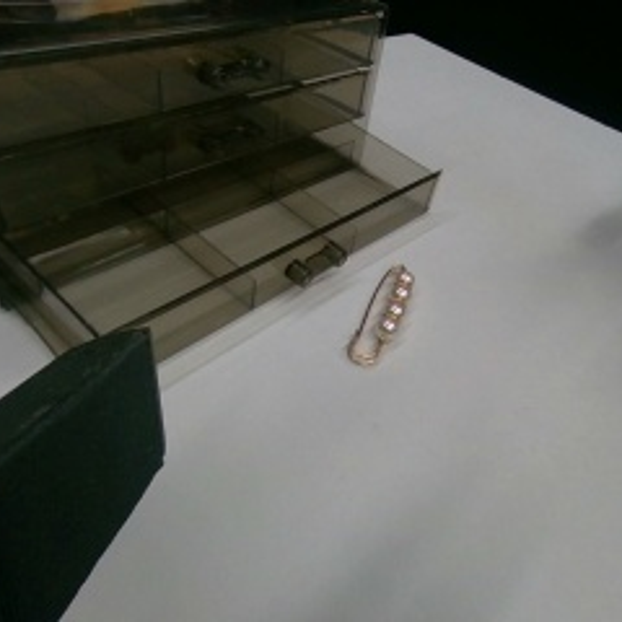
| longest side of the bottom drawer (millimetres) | 221 |
